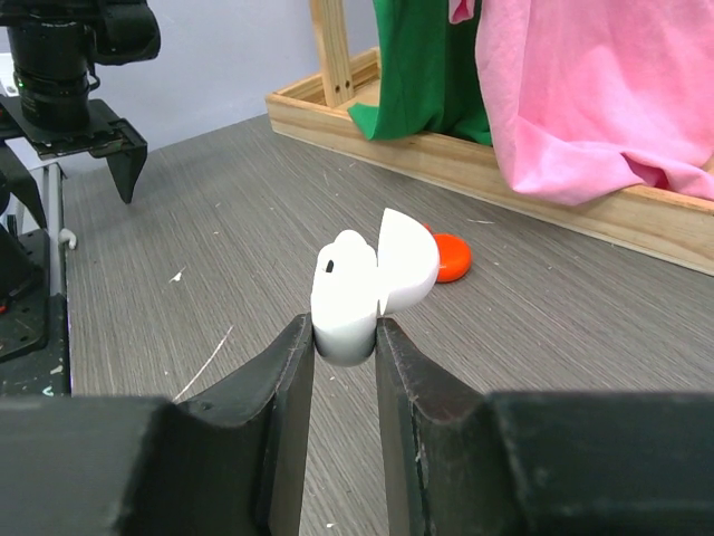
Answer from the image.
Of point column 38, row 83 and point column 243, row 136, the more distant from the viewpoint is point column 243, row 136.
From the viewpoint, point column 191, row 137 is farther than point column 540, row 78 by approximately 282 millimetres.
Between point column 387, row 251 and point column 522, row 114, the lens is nearest to point column 387, row 251.
From where the picture was taken, point column 581, row 285 is about 341 millimetres away.
